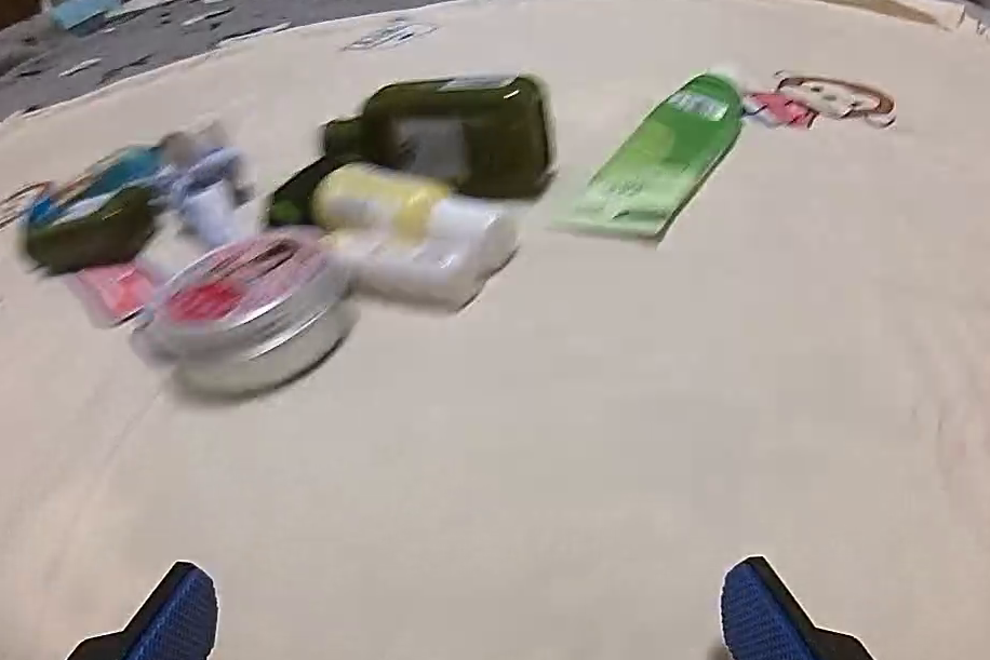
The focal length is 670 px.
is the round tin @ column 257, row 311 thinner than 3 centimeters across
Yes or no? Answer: no
